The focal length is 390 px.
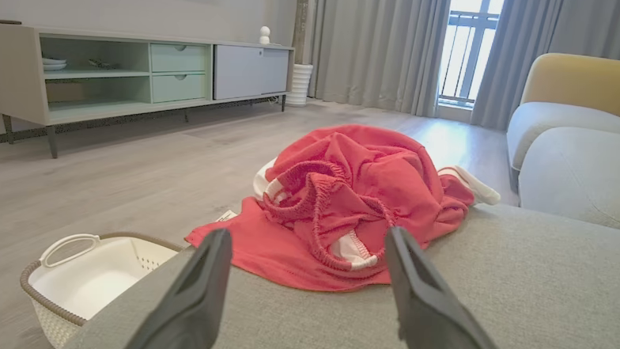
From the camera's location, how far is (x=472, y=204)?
49.1cm

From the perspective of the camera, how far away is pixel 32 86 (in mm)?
1488

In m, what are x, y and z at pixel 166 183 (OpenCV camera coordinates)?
(-0.548, 0.037, 1.474)

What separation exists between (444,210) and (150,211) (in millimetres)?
1065

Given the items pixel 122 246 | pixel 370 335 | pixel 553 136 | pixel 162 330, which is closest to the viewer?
pixel 162 330

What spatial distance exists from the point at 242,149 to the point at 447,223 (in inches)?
68.21

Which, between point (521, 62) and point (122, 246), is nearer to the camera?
point (122, 246)

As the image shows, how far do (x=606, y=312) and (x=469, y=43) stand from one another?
12.682ft

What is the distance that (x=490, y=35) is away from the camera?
3588 mm

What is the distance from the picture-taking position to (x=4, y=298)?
0.77m

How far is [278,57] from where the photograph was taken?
9.756ft

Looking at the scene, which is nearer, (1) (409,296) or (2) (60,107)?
(1) (409,296)

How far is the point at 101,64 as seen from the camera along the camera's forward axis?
197.5 cm

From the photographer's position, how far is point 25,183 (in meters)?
1.34

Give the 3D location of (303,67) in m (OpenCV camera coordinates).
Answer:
(-0.058, -0.925, 3.462)

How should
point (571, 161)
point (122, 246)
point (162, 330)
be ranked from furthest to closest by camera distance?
point (571, 161) → point (122, 246) → point (162, 330)

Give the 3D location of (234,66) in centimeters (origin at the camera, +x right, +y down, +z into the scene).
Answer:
(-47.6, -67.4, 249.7)

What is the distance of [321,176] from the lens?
32.9 cm

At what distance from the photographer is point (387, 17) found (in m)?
3.82

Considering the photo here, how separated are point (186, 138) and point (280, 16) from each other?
1.87 m

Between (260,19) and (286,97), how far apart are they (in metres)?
0.66

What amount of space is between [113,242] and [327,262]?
64.3 cm

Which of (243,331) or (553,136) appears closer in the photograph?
(243,331)
